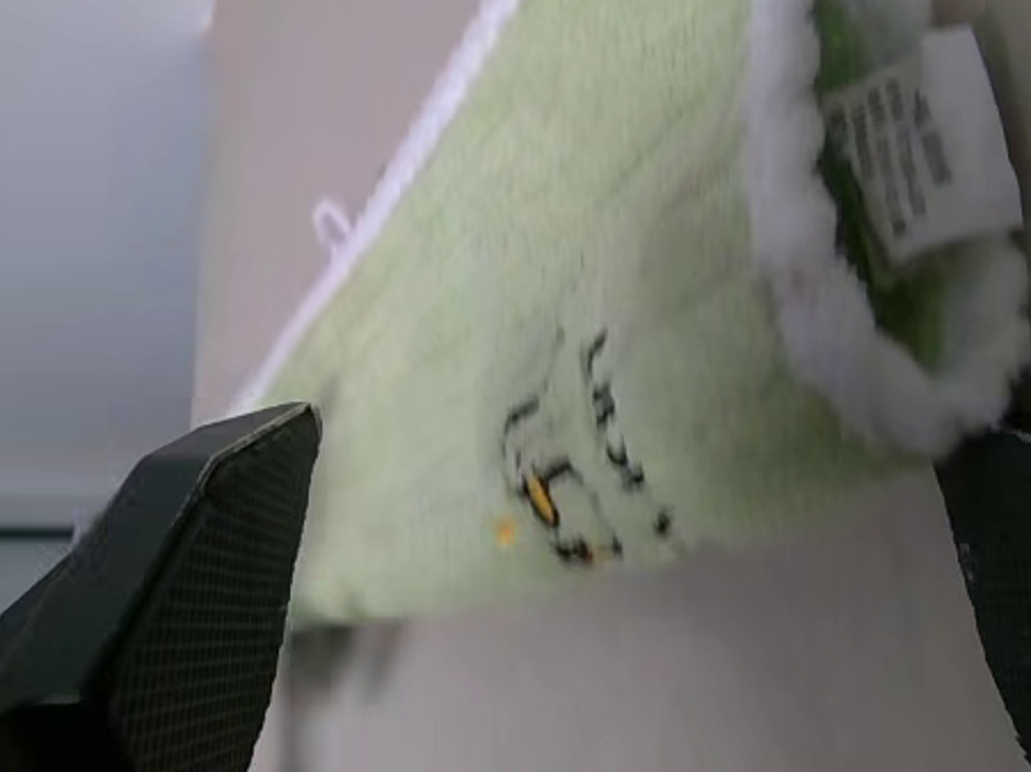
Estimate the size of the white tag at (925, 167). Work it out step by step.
Real size ≈ 1.8 cm
Endpoints: (894, 62), (948, 244)
Size in pixels = sqrt((948 - 894)^2 + (244 - 62)^2) = 190 px
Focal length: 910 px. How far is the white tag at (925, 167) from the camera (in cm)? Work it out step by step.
Distance from the camera = focal length * real size / size in pixels = 910 * 1.8 / 190 = 8.6 cm
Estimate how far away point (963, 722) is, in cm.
8.9
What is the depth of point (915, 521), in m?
0.092
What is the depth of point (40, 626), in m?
0.061
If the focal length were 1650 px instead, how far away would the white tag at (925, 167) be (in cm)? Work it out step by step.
Distance from the camera = focal length * real size / size in pixels = 1650 * 1.8 / 190 = 15.6 cm
